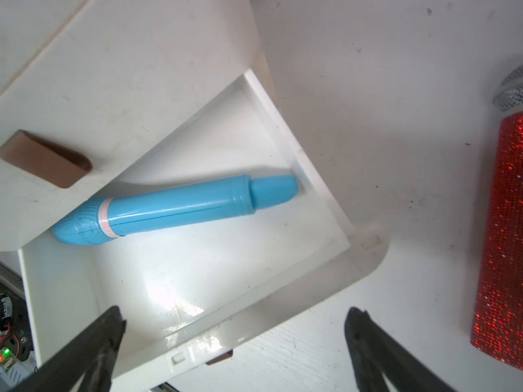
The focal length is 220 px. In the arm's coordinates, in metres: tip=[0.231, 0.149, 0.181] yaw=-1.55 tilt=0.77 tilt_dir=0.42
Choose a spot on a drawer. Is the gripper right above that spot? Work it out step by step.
Drawer: at (203, 285)
Spot straight below the gripper: (251, 304)
Offset right in the image ≈ -0.062 m
Offset up in the image ≈ -0.002 m
Image right, in the arm's axes = (cos(yaw), sin(yaw)) = (cos(-1.55), sin(-1.55)) = (0.021, -1.000)
Image up, in the arm's axes = (-sin(yaw), cos(yaw)) = (1.000, 0.021)
Move = offset right × image right + offset up × image up = -0.062 × (0.021, -1.000) + (-0.002) × (1.000, 0.021) = (-0.003, 0.062) m
Target = tip + move = (0.231, 0.149) + (-0.003, 0.062) = (0.228, 0.211) m
Distance to move = √((-0.003)² + 0.062²) = 0.062 m
Lined up (within 0.02 m)? 0.062 ≥ 0.02, so no
